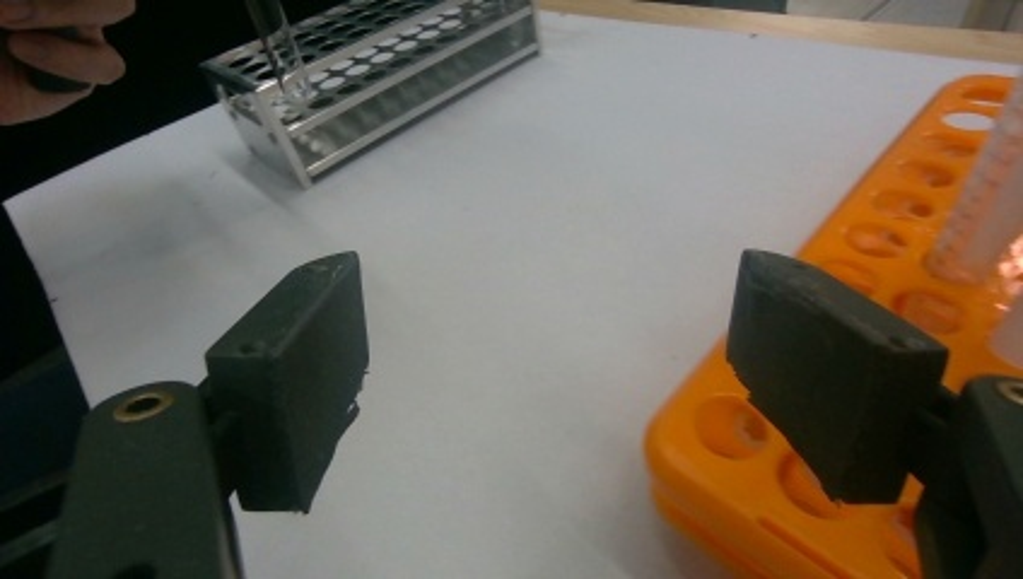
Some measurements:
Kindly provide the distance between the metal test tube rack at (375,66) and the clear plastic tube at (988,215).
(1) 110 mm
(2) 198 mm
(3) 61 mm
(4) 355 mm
(4) 355 mm
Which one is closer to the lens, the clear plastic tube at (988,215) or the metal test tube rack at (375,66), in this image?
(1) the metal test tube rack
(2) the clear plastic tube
(2) the clear plastic tube
